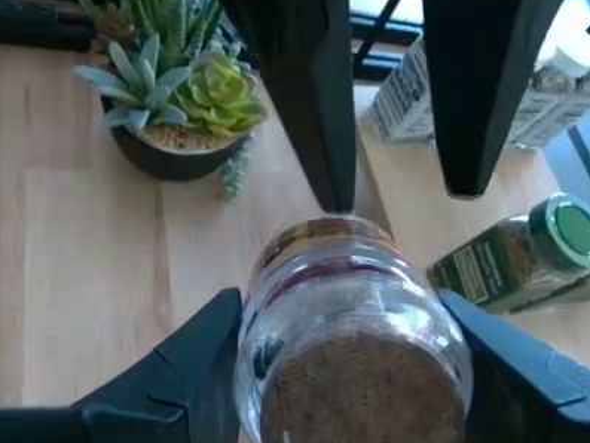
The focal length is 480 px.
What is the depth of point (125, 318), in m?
0.301
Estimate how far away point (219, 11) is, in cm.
29.8
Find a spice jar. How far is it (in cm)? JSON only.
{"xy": [354, 364], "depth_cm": 6.8}
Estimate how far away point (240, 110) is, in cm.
30.6
